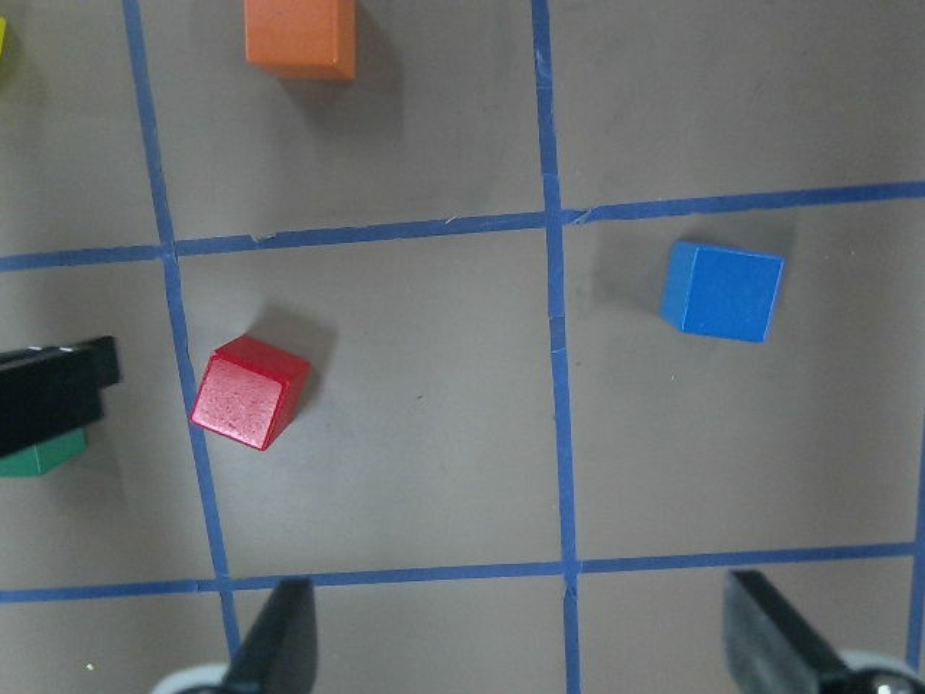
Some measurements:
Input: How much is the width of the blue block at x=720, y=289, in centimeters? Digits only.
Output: 6.1
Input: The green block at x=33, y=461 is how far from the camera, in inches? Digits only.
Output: 16.2
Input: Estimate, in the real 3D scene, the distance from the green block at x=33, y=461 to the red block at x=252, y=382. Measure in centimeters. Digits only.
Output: 15.1
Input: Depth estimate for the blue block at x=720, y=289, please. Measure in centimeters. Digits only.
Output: 37.2
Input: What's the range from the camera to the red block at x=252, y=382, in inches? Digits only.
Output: 15.5
